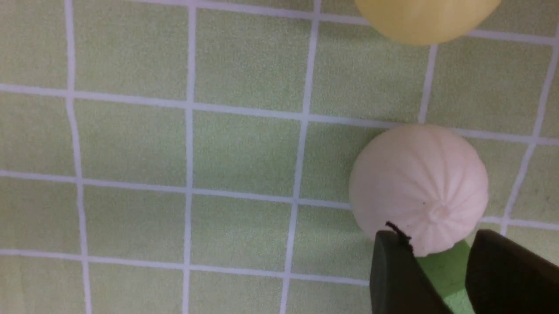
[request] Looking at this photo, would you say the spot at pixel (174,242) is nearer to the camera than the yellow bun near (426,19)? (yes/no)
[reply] no
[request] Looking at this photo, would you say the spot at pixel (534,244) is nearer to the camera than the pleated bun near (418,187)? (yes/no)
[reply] no
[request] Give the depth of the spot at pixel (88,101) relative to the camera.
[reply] About 16.2cm.
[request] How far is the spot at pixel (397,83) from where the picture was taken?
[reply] Depth: 16.0cm.
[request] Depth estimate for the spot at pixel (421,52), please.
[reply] Depth: 15.6cm.
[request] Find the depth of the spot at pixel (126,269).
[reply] Approximately 18.5cm.
